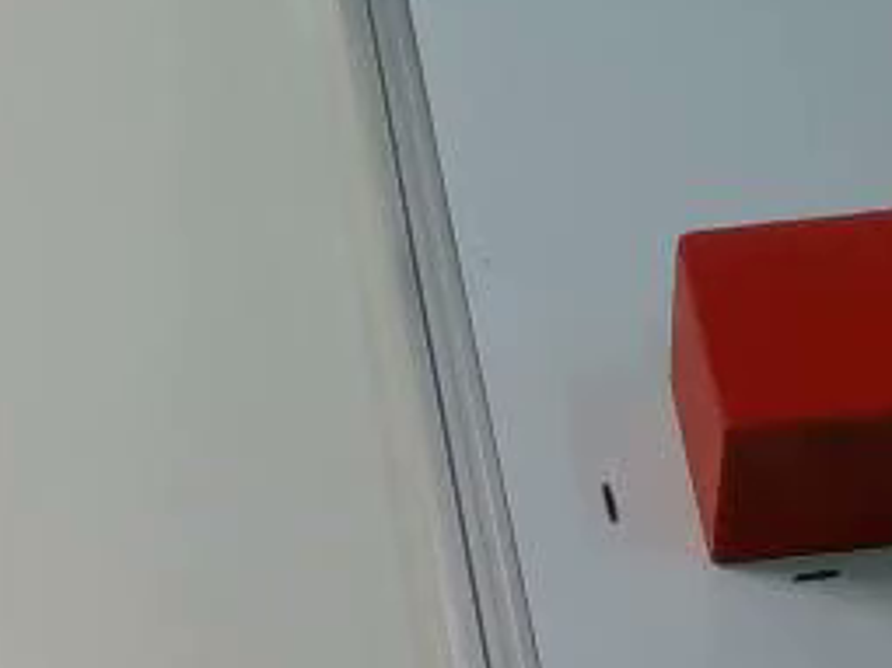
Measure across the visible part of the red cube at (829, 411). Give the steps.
Real size ≈ 6.6 cm
Edges: (808, 222), (844, 545)
Size in pixels = √((844 - 808)² + (545 - 222)²) = 325 px
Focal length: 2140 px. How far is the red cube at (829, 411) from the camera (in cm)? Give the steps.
Distance = focal length · real size / size in pixels = 2140 · 6.6 / 325 = 43.5 cm
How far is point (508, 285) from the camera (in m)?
0.499
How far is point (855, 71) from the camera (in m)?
0.537
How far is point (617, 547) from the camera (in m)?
0.449
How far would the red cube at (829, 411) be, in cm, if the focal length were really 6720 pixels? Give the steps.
Distance = focal length · real size / size in pixels = 6720 · 6.6 / 325 = 136.5 cm
